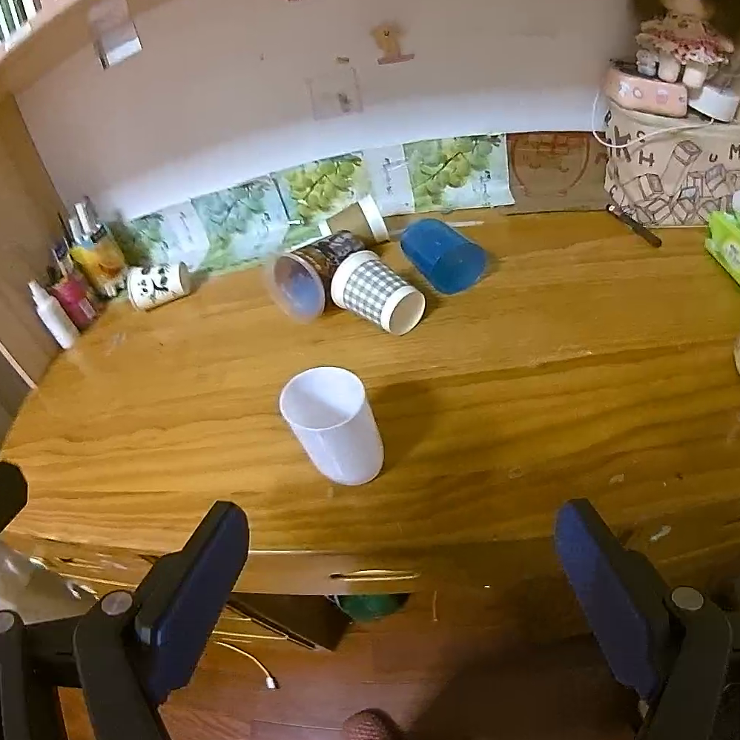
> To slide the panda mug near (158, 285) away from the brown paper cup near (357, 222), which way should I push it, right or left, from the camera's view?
left
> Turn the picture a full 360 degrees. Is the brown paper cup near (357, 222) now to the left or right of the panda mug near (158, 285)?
right
